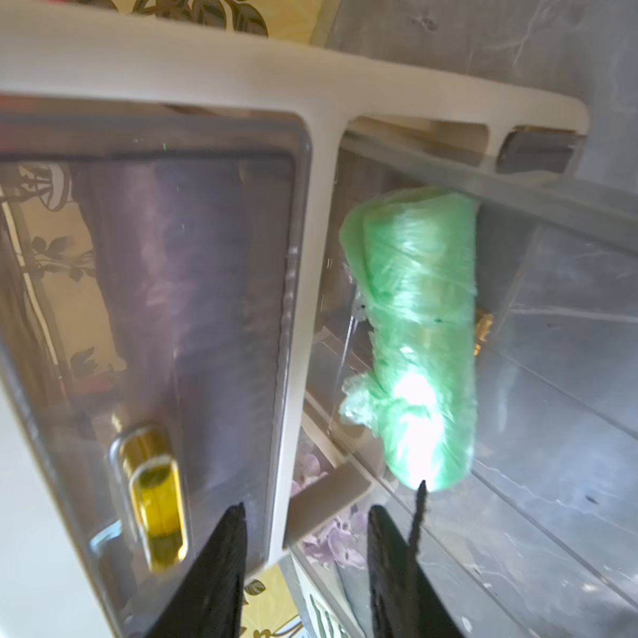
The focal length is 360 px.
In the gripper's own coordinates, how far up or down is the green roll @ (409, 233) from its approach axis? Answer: It's 0.059 meters up.
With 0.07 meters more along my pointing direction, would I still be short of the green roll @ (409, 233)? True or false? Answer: False
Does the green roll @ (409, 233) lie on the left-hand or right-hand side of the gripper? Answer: That's right.
